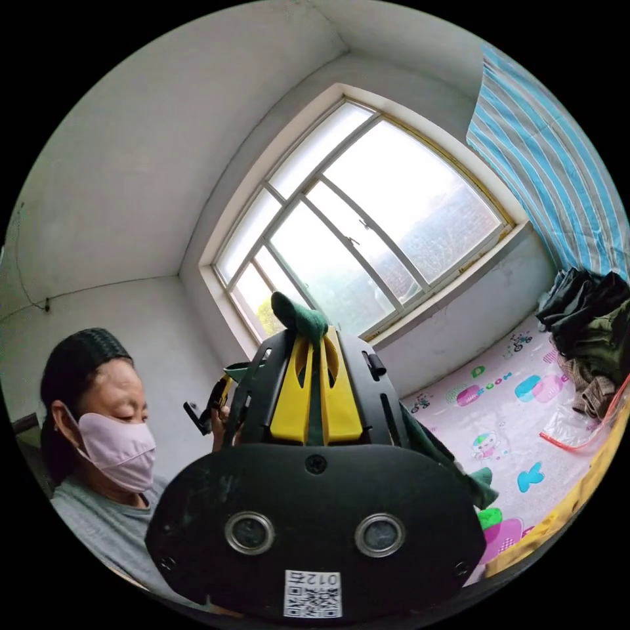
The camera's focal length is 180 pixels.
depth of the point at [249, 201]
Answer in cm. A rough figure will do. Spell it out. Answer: One hundred eighty-four centimetres
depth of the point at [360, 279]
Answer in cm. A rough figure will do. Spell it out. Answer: One hundred fifty-eight centimetres
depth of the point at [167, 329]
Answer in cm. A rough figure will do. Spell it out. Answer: Two hundred twenty-one centimetres
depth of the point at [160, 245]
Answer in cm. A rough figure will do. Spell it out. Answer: One hundred ninety-eight centimetres
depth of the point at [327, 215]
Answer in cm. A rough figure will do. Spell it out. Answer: One hundred fifty-five centimetres
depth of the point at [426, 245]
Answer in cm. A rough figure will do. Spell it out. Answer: One hundred twenty-five centimetres
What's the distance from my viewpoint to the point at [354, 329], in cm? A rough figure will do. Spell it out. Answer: One hundred seventy-two centimetres
